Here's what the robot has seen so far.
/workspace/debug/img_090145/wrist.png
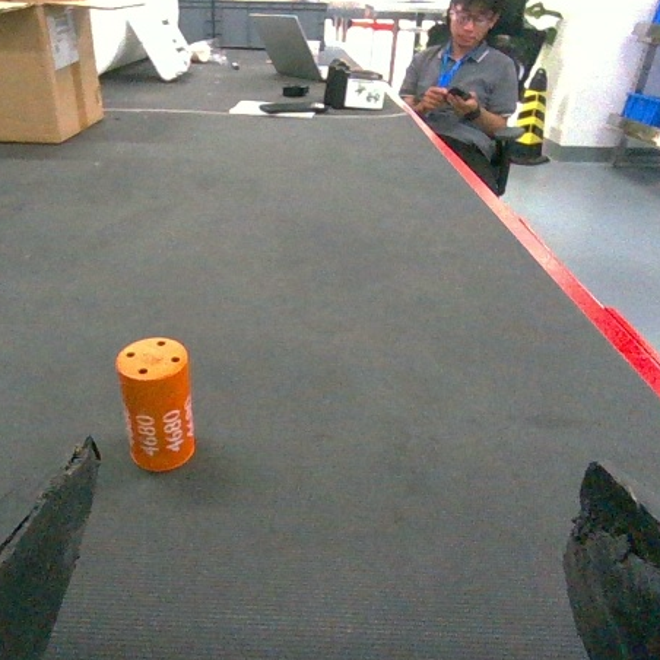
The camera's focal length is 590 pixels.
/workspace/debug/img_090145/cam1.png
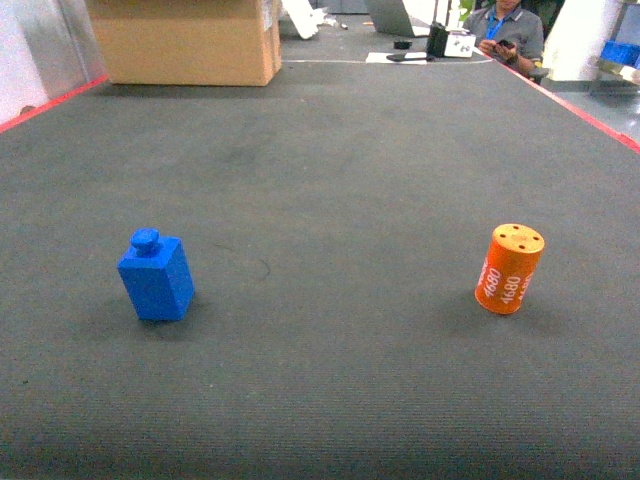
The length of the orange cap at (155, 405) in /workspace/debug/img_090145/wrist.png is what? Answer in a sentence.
The estimated length of the orange cap at (155, 405) in /workspace/debug/img_090145/wrist.png is 3.6 in.

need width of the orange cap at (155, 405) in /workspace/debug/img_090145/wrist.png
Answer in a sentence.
Width-wise, the orange cap at (155, 405) in /workspace/debug/img_090145/wrist.png comes in at 1.7 in.

